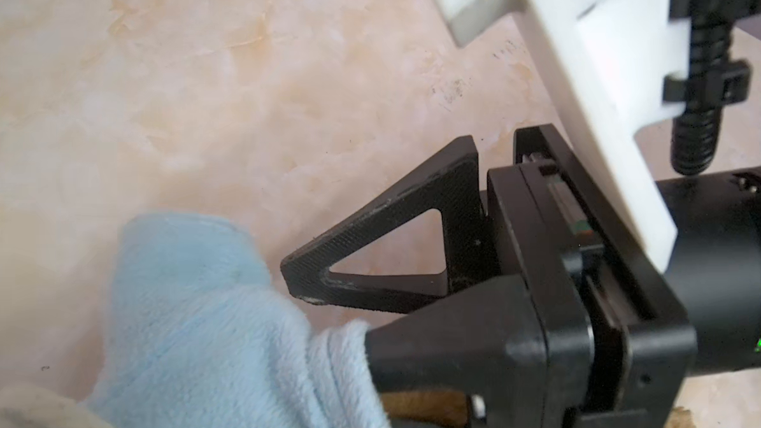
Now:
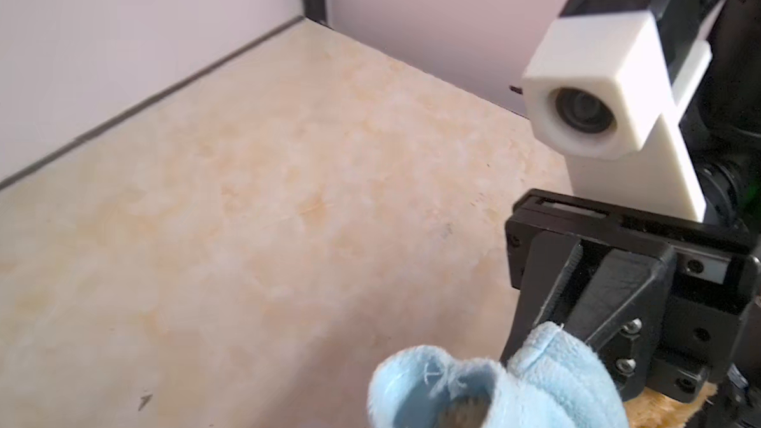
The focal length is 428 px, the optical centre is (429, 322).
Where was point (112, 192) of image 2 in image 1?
out of view
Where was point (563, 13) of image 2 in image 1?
moved
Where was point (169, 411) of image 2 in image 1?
out of view
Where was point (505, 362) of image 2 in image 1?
moved
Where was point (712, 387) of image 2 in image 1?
moved
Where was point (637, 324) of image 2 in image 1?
moved
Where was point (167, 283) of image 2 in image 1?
[3, 136]
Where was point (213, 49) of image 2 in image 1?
out of view
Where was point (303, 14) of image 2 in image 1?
out of view
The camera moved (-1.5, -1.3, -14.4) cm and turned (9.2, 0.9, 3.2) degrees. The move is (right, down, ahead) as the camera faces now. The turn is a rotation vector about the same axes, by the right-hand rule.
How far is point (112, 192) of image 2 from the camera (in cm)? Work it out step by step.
Match in image 1: out of view, so can't triangulate
Depth by eye ≈ 46.2 cm
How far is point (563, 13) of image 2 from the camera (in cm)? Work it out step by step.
Match in image 1: it moved, so can't triangulate
Depth by eye ≈ 11.8 cm
